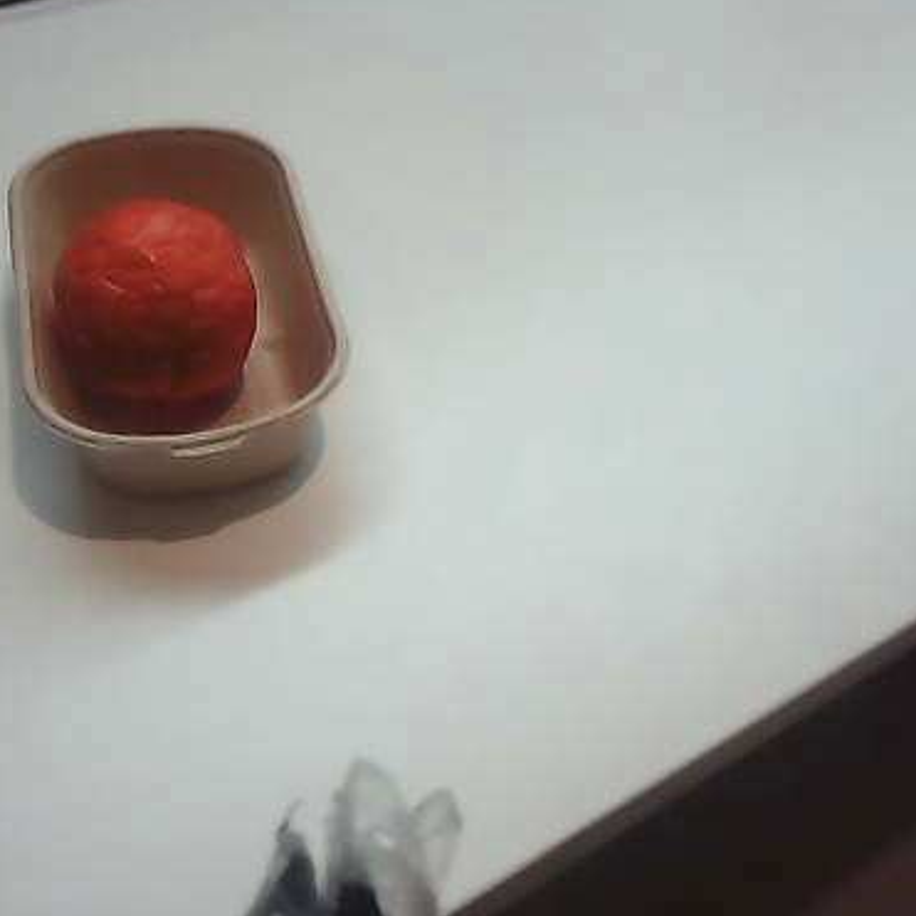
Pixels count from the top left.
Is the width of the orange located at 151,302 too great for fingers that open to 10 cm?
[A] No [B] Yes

A

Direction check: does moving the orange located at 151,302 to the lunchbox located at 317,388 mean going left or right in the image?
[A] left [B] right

B

